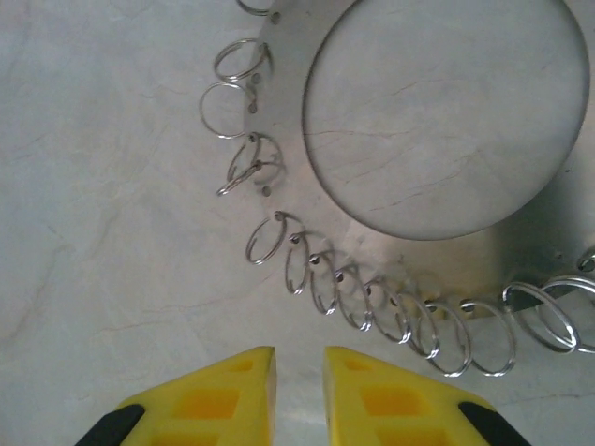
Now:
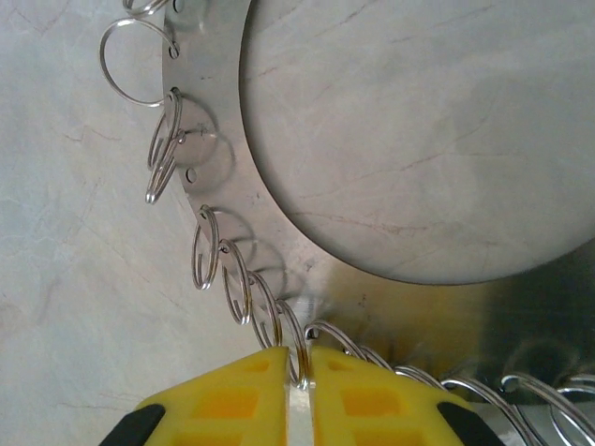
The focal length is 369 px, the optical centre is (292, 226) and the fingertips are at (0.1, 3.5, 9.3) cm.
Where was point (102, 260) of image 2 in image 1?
[161, 192]
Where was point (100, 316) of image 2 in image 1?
[153, 241]
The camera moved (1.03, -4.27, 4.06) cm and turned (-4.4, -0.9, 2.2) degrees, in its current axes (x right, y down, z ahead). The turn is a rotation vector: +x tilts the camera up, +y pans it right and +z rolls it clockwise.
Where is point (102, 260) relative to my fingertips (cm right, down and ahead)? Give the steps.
In image 1: (161, 192)
Lens distortion: small
Without the rotation = (161, 192) rotated by (4.4, 0.9, -2.2) degrees = (165, 168)
Parallax in y = 168 - 260 = -92 px
Pixels from centre = 168 - 226 = -58 px
Depth = (focal length × move down - pixels from centre × move ahead) / parallax = (369 × (-4.27) - (-58) × 4.06) / (-92) = (-1575.63 - (-235.48)) / (-92) = -1340.15 / (-92) = 14.6 cm
Right of the camera = (x - centre x) × depth / focal length = (102 - 292) × 14.6 / 369 = -7.5 cm
Down from the camera = (y - centre y) × depth / focal length = (260 - 226) × 14.6 / 369 = 1.3 cm
From the fingertips = (right, down, depth) - fingertips = (-7.5, 1.3, 14.6) - (0.1, 3.5, 9.3) = (-7.6, -2.2, 5.3) cm
Is that point where the fingertips would close? no
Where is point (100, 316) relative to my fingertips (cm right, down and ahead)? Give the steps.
In image 1: (153, 241)
Lens distortion: small
Without the rotation = (153, 241) rotated by (4.4, 0.9, -2.2) degrees = (160, 218)
Parallax in y = 218 - 316 = -98 px
Pixels from centre = 218 - 226 = -8 px
Depth = (focal length × move down - pixels from centre × move ahead) / parallax = (369 × (-4.27) - (-8) × 4.06) / (-98) = (-1575.63 - (-32.48)) / (-98) = -1543.15 / (-98) = 15.7 cm
Right of the camera = (x - centre x) × depth / focal length = (100 - 292) × 15.7 / 369 = -8.2 cm
Down from the camera = (y - centre y) × depth / focal length = (316 - 226) × 15.7 / 369 = 3.8 cm
From the fingertips = (right, down, depth) - fingertips = (-8.2, 3.8, 15.7) - (0.1, 3.5, 9.3) = (-8.3, 0.3, 6.4) cm
Is that point where the fingertips would close? no
